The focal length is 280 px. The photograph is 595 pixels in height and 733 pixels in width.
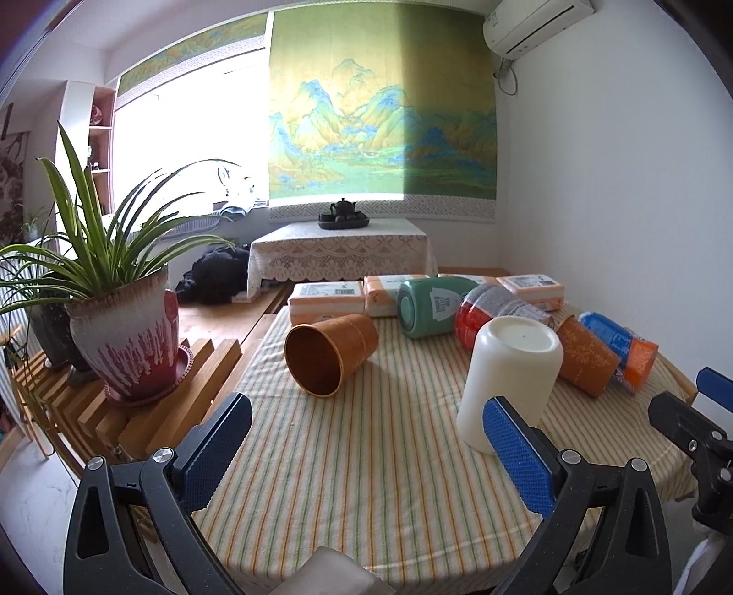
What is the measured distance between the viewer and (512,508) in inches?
5.72

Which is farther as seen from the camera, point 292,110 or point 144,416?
point 292,110

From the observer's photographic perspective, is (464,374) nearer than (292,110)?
Yes

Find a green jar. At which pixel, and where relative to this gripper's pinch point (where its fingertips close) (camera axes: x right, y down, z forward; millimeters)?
[429,307], offset (74, -40, 206)

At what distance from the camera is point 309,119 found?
1417 millimetres

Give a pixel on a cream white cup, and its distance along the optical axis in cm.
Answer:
(509, 375), 17.0 cm

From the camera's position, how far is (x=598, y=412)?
21.3cm

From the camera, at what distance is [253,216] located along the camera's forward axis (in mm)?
1660

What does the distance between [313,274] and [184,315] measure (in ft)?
2.324

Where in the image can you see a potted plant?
[124,330]

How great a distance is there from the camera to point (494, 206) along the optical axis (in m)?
1.648

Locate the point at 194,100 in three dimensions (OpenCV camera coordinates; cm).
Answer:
(-131.3, -160.9, 137.1)

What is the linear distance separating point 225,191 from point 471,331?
8.589ft

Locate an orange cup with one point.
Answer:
(330, 359)

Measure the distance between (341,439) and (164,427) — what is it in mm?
208

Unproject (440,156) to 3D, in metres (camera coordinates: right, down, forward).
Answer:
(0.454, -0.972, 1.524)

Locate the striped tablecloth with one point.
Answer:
(367, 458)

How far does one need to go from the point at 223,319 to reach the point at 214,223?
36.31 inches

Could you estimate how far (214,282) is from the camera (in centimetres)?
126.8

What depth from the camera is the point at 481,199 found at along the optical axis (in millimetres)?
1634

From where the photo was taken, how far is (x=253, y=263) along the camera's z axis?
1.088 meters

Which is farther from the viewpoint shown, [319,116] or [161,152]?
[161,152]
